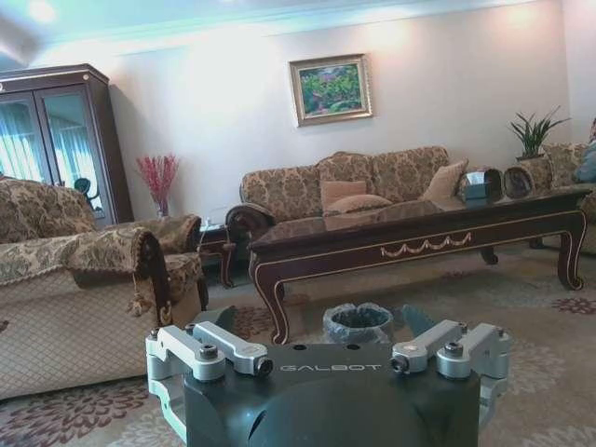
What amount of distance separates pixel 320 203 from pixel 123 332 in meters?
2.276

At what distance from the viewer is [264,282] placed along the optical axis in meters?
1.709

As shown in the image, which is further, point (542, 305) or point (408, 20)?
point (408, 20)

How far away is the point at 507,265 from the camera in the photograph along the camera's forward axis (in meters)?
2.443

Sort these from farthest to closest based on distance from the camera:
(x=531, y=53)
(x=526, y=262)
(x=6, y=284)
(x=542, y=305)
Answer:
(x=531, y=53), (x=526, y=262), (x=542, y=305), (x=6, y=284)

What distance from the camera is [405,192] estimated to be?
11.501ft

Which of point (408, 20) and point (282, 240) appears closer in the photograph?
point (282, 240)

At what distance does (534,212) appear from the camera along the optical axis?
1789 millimetres

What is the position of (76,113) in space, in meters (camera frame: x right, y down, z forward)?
(-1.963, -1.015, 3.206)

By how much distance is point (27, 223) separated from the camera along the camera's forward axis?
1661mm

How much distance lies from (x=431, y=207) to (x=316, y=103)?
212.7cm

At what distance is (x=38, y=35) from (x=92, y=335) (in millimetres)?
3351

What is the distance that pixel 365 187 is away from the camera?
3.498 m

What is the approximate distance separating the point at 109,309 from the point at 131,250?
310 millimetres

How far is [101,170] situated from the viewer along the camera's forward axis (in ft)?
10.614

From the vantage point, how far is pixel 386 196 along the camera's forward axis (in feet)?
11.461

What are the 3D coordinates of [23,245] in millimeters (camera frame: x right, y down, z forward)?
(-1053, 65, 1388)

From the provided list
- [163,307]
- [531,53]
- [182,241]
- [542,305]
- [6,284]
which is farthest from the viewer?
[531,53]

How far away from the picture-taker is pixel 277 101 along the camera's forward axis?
3.710 meters

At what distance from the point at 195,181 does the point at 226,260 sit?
115.1 centimetres

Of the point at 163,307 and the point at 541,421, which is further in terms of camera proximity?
the point at 163,307

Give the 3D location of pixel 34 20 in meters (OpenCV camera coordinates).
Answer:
(-2.298, -1.810, 3.165)

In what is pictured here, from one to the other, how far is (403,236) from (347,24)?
2.873 meters
